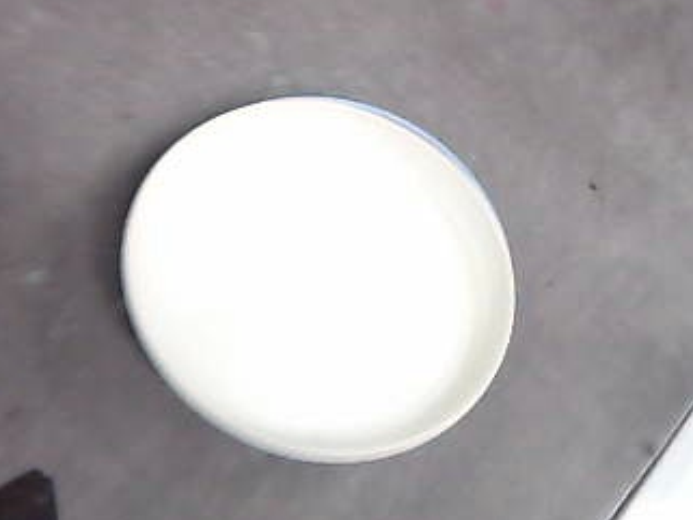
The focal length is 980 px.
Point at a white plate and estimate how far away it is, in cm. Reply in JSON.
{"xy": [322, 288], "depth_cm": 51.7}
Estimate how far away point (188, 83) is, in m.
0.549
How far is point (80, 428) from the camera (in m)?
0.467
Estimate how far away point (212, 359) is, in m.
0.488
